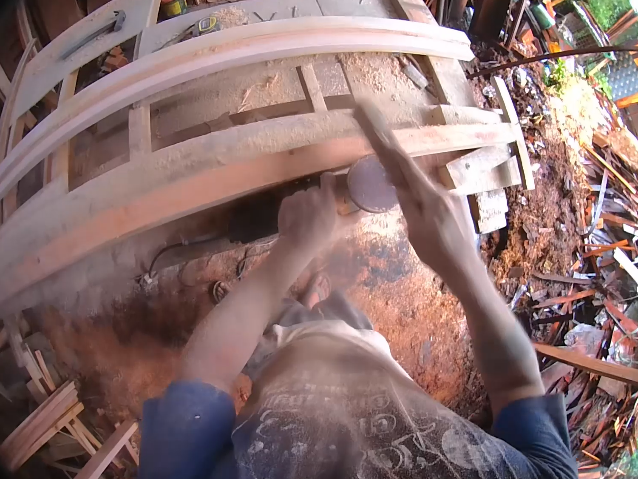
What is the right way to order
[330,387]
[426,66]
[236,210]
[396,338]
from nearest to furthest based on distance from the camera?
[330,387] < [236,210] < [426,66] < [396,338]

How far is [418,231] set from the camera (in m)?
0.286

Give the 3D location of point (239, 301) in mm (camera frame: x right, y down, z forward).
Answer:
(-99, 77, 310)

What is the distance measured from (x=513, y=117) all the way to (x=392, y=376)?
2.365ft

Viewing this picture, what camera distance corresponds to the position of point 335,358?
328mm

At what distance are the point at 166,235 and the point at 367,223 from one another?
1.109 metres

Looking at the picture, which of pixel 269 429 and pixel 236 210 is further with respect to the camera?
pixel 236 210

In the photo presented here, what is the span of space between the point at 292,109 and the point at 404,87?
1.319ft

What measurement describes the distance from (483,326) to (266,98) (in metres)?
1.423

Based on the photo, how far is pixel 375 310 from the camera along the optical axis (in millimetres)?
1378

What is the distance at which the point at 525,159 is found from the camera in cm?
52.7

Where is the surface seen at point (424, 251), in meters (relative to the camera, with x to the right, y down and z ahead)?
(0.121, 0.014, 0.283)

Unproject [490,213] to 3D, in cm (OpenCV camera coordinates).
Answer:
(45.1, -7.0, 58.2)

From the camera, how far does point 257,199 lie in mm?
391

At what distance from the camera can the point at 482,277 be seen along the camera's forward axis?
0.260 meters

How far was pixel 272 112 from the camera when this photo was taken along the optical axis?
2.634ft

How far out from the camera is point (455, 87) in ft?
1.835

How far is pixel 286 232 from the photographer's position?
375 mm

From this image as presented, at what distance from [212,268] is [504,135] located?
1.266 metres

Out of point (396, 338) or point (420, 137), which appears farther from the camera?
point (396, 338)

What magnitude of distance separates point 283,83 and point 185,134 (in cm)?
75.1

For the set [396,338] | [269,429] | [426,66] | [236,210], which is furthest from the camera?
[396,338]
